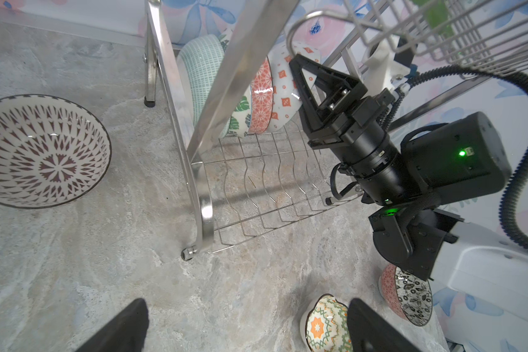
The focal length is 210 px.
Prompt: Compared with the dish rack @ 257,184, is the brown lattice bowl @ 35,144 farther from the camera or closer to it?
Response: Closer.

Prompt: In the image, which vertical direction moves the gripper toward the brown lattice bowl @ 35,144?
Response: Up.

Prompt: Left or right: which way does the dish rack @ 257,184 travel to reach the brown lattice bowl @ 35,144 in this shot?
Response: Left.

